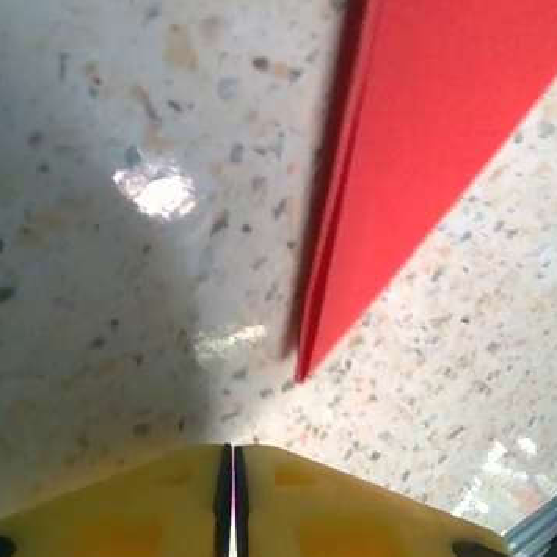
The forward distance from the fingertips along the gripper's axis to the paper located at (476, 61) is 0.8 inches.
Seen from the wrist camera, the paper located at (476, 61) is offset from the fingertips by 1.3 inches right.
